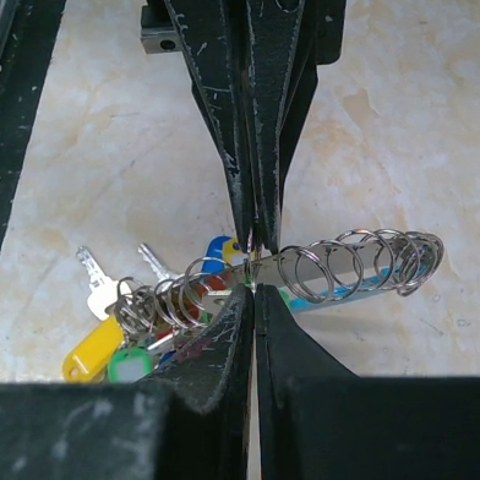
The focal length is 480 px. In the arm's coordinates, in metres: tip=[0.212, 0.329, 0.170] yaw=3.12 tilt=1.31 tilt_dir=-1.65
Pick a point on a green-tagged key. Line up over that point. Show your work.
Green-tagged key: at (130, 364)
Where the gripper would land: (198, 371)
Offset right in the picture ~ -0.039 m
Offset up in the picture ~ -0.002 m
Picture right, in the arm's axes = (cos(yaw), sin(yaw)) = (cos(3.12), sin(3.12)) = (-1.000, 0.022)
Picture up, in the arm's axes = (-sin(yaw), cos(yaw)) = (-0.022, -1.000)
Move = offset right * picture right + offset up * picture up = -0.039 * (-1.000, 0.022) + (-0.002) * (-0.022, -1.000) = (0.039, 0.001) m
Goal = tip + move = (0.212, 0.329) + (0.039, 0.001) = (0.251, 0.330) m
Distance to move = sqrt(0.039**2 + 0.001**2) = 0.039 m
Lined up already (within 0.02 m)? 0.039 >= 0.02, so no
